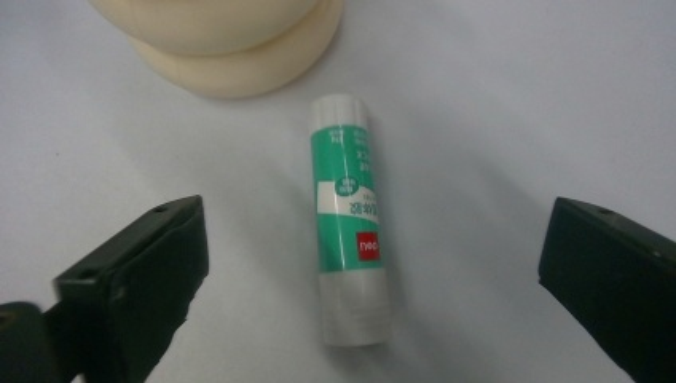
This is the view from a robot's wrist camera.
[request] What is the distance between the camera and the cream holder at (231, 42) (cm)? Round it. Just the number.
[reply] 12
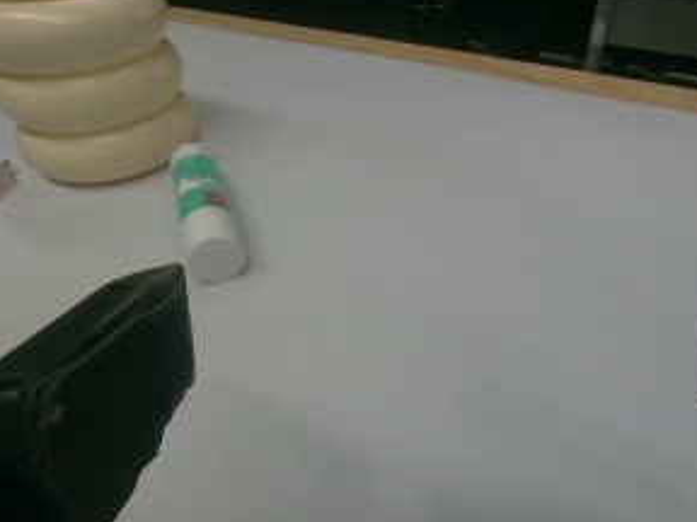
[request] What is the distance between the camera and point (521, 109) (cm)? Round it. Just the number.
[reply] 36
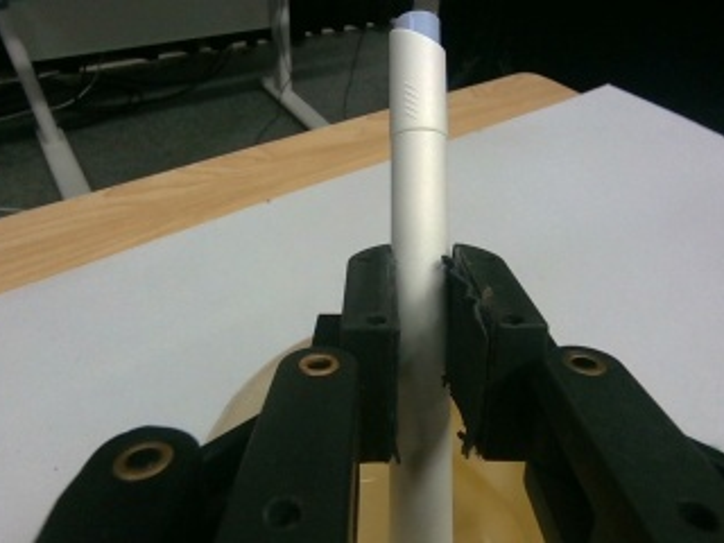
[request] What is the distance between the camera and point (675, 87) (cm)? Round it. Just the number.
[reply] 79
